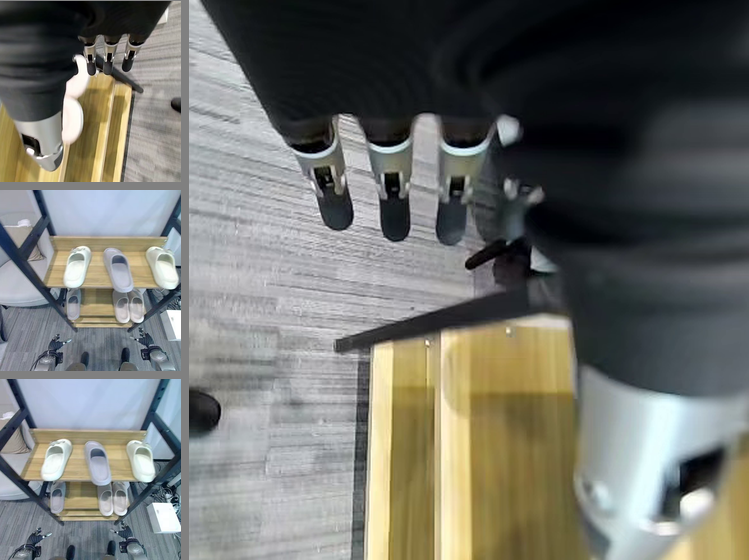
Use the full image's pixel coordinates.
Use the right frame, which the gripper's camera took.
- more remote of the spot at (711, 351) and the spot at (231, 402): The spot at (231, 402).
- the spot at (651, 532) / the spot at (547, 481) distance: 33 centimetres.
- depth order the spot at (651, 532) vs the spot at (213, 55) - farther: The spot at (213, 55).
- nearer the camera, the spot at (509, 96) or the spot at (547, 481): The spot at (509, 96).
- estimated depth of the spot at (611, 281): 6 centimetres.
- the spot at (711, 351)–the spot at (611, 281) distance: 2 centimetres.
